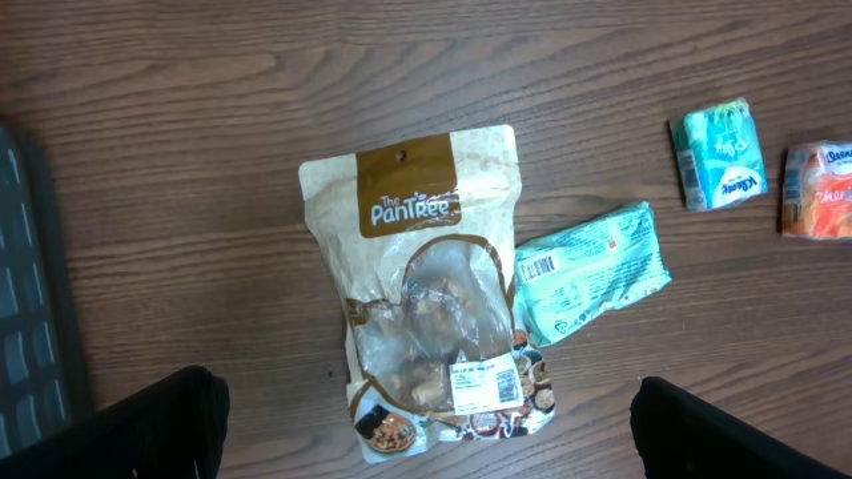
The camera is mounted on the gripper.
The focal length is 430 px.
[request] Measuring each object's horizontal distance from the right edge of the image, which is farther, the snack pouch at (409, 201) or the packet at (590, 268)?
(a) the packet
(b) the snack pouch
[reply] b
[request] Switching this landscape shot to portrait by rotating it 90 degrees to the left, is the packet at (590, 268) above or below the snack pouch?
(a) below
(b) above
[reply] b
